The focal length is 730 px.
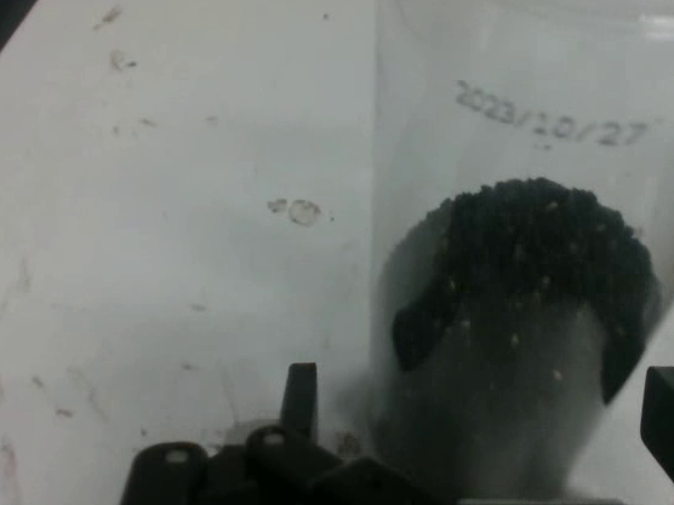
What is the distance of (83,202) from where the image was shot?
287mm

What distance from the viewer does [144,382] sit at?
0.237m

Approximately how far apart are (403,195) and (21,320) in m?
0.144

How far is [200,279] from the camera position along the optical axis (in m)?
0.263

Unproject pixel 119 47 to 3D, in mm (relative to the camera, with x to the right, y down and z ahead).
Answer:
(-102, -96, 350)

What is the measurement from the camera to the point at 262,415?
0.228 m

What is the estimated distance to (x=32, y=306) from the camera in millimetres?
257

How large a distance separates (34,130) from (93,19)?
80 mm

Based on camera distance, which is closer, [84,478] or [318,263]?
[84,478]

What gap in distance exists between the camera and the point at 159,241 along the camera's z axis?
0.274 meters

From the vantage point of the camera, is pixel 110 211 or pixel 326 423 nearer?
pixel 326 423

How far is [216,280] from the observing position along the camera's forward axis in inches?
10.33

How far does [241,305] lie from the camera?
0.255 meters

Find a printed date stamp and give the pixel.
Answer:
[548, 118]

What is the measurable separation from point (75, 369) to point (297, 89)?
6.18 inches

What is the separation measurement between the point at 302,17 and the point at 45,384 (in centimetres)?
21.5

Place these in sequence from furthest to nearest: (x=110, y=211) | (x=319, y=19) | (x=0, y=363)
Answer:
(x=319, y=19) > (x=110, y=211) > (x=0, y=363)

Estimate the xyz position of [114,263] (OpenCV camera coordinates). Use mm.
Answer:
(-80, 4, 268)
